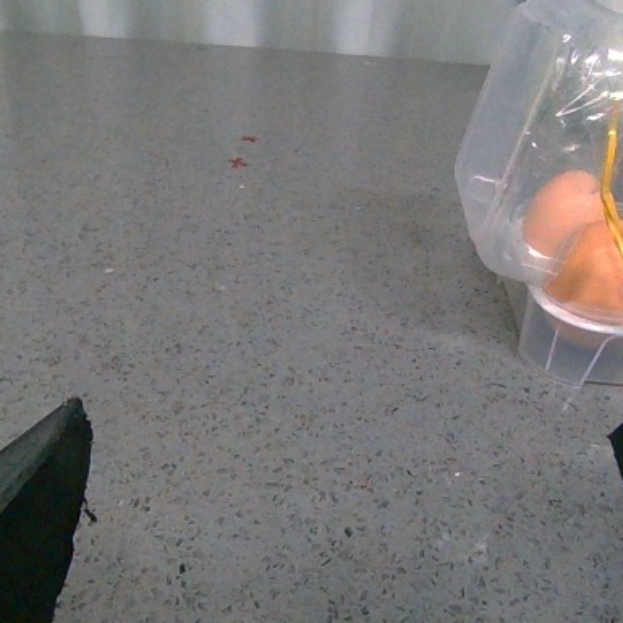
Left of the end effector or right of it, where's the smooth orange-brown egg @ (589, 285)?
Options: left | right

right

Teleop check — nudging the hand 2 inches forward, would it still be short of the smooth orange-brown egg @ (589, 285)?
Options: Yes | No

Yes

